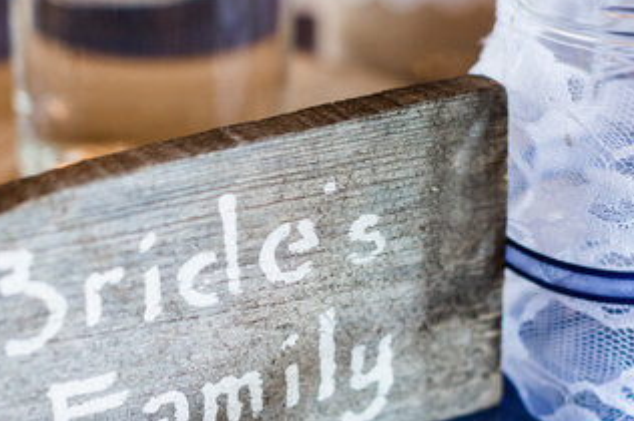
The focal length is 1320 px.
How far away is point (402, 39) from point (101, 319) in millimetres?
295

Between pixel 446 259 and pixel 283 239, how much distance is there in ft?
0.21

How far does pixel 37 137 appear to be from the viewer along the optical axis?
542mm

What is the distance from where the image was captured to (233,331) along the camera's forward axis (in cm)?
41

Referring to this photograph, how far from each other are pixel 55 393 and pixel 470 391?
0.16 m

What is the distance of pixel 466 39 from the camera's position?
62 centimetres

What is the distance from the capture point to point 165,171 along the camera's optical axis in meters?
0.38

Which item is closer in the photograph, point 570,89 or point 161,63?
point 570,89

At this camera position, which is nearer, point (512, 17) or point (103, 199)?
point (103, 199)

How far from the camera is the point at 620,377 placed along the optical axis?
0.45 metres

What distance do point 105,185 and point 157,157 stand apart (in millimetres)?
18

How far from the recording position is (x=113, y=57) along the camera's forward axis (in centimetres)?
54

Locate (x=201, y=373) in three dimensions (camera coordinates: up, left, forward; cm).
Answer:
(-5, 4, 41)

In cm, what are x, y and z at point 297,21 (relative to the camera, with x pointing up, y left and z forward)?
(12, 1, 86)

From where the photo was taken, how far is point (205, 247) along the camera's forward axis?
15.5 inches

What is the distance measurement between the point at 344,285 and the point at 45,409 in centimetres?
10

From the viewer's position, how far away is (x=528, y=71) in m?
0.44

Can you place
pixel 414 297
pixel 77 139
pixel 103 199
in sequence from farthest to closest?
1. pixel 77 139
2. pixel 414 297
3. pixel 103 199

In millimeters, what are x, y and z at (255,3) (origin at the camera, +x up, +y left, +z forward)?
(86, 25, 549)

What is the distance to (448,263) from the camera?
446 millimetres

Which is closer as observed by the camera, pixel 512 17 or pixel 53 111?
pixel 512 17

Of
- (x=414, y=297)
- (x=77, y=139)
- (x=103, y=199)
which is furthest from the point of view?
(x=77, y=139)

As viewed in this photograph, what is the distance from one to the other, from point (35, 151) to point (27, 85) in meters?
0.03
